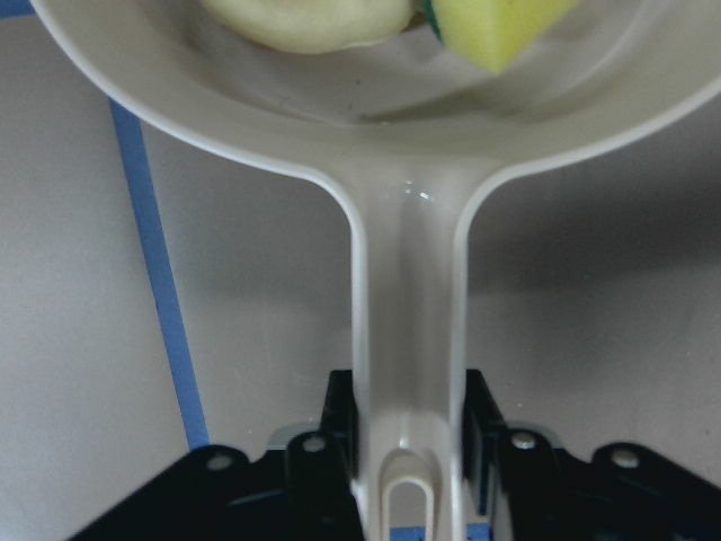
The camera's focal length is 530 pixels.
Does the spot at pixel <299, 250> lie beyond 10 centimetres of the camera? yes
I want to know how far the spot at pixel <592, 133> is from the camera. about 14.9 centimetres
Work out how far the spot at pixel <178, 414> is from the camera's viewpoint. about 23.0 centimetres
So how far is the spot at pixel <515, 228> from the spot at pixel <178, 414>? about 16.3 centimetres
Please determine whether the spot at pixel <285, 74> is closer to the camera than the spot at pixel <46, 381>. yes
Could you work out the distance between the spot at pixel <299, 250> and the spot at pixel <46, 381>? about 12.6 centimetres
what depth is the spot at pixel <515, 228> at about 20.4 centimetres
